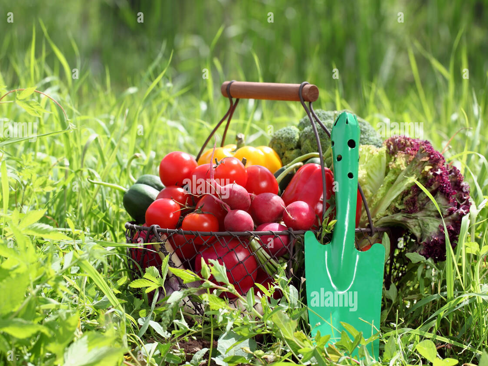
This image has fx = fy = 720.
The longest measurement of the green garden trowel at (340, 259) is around 0.264 m.
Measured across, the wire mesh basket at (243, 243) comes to 0.264 m.
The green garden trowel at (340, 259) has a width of 0.088 m.
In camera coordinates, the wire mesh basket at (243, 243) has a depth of 0.836 m.
